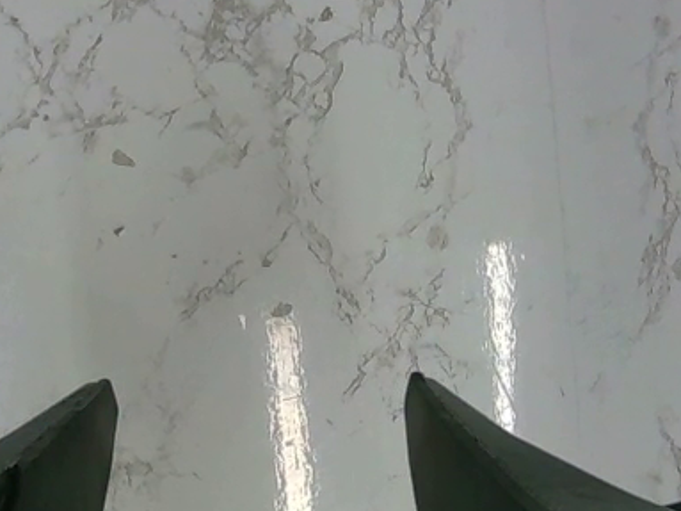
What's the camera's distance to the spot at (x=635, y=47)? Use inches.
approximately 16.9 in

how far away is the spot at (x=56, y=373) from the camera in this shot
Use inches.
approximately 11.8 in

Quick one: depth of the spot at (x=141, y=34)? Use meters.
approximately 0.325 m

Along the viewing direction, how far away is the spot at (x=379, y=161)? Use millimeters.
approximately 366 mm

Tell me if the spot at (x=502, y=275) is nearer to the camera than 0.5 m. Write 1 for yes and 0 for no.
1

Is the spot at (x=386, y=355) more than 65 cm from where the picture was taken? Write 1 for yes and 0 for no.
0

